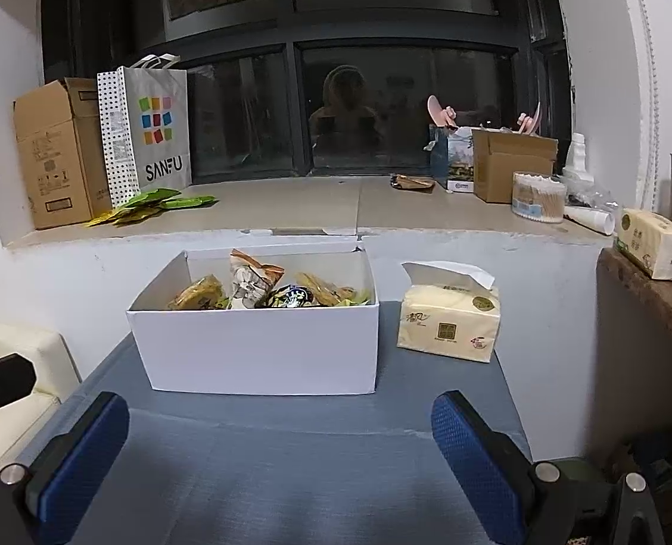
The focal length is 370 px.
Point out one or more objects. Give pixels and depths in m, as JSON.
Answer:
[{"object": "tissue pack", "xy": [450, 319], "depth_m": 0.455}]

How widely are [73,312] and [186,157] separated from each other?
24.26 inches

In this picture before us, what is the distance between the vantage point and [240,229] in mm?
615

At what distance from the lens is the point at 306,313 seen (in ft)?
1.217

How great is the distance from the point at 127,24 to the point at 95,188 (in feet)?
2.919

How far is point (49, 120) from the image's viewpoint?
0.661 metres

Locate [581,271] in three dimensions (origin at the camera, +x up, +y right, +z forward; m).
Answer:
(0.009, 0.465, 0.576)

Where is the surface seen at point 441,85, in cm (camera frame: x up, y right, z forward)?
(56.0, 33.5, 97.5)

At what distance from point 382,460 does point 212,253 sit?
399 mm

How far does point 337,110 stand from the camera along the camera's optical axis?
1.043m

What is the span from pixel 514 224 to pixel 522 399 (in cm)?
37.6

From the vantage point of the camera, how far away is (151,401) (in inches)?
15.63

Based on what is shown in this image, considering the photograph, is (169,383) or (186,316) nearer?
(186,316)

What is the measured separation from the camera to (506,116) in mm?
989

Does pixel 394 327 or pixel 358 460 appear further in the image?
pixel 394 327

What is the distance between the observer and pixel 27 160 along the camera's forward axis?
27.60 inches

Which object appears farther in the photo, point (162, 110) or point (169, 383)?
point (162, 110)

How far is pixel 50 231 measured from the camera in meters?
0.755
